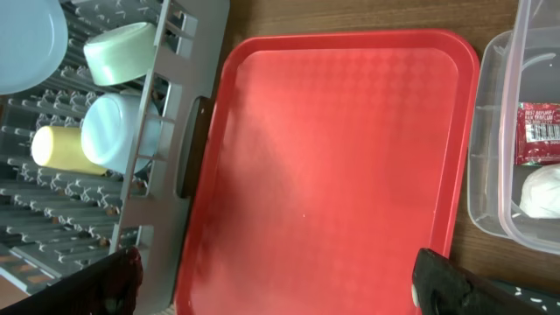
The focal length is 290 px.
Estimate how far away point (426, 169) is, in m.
0.283
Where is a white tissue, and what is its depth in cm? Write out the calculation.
Position in the image: (539, 205)
Opposite edges: (539, 169), (539, 218)
Apparent span = 218 - 169 = 49 px
Actual span: about 3.8 cm
Depth = focal length * actual span / apparent span = 290 * 3.8 / 49 = 22.5 cm
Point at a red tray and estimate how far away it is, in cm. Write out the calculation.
Position in the image: (327, 195)
Opposite edges: (206, 155), (459, 196)
Apparent span = sqrt((459 - 206)^2 + (196 - 155)^2) = 256 px
Actual span: about 29.7 cm
Depth = focal length * actual span / apparent span = 290 * 29.7 / 256 = 33.6 cm
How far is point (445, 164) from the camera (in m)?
0.276
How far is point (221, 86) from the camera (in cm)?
39.2
